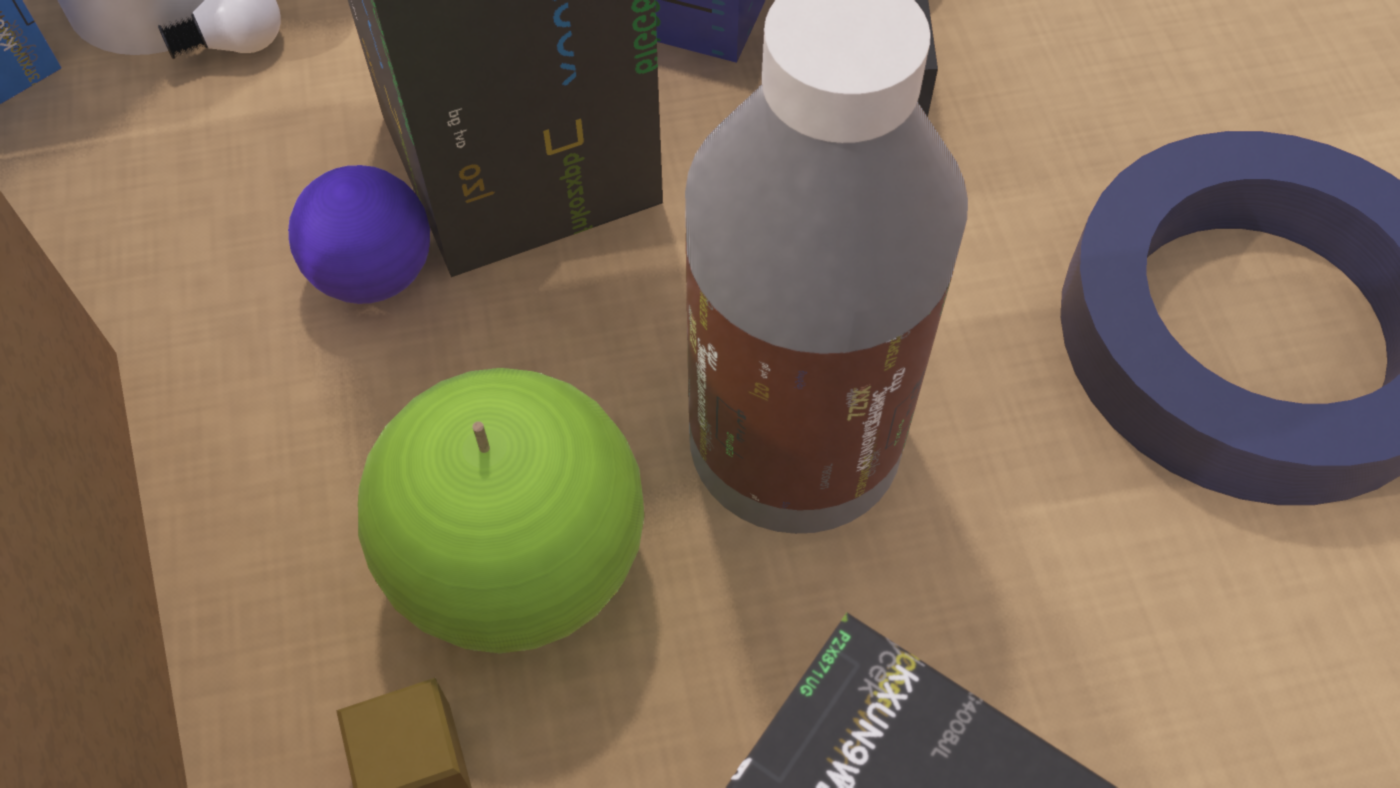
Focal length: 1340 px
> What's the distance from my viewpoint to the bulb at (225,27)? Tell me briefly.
17.1 inches from the camera.
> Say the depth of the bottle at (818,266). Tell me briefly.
10.4 inches.
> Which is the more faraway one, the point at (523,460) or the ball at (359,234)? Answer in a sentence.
The ball at (359,234) sits farther back.
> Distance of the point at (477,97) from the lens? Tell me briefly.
Around 13.7 inches.
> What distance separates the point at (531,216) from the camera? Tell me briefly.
About 15.6 inches.
